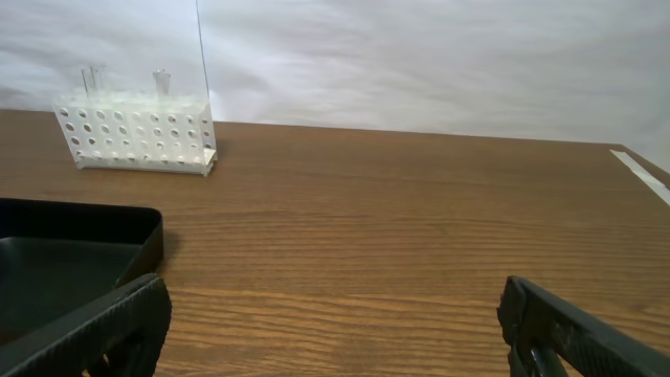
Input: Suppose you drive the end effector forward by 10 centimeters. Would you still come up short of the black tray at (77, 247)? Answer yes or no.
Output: yes
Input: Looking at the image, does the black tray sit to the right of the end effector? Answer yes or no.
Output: no
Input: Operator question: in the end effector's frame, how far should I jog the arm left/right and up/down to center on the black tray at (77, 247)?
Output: left: 25.6 centimeters and down: 13.4 centimeters
